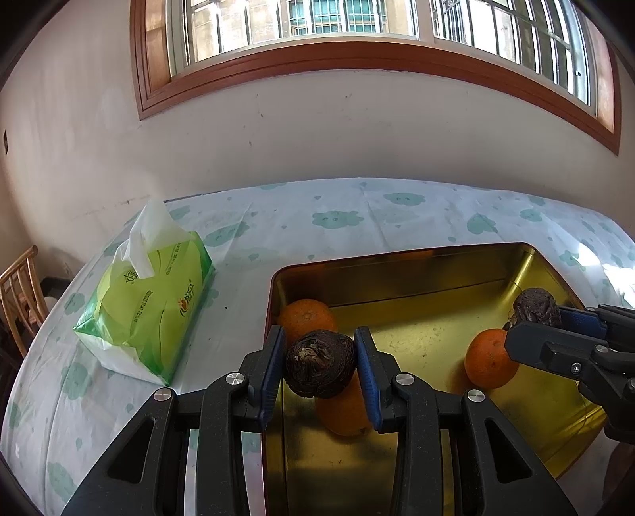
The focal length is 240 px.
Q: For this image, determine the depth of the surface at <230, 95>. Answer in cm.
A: About 42.8cm.
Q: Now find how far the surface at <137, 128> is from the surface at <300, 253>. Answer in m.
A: About 0.675m.
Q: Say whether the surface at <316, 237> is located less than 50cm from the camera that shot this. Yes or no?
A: Yes.
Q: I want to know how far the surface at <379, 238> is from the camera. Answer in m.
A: About 0.268m.
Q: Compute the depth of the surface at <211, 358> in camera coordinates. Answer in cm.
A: About 16.5cm.
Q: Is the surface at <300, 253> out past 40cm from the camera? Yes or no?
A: No.
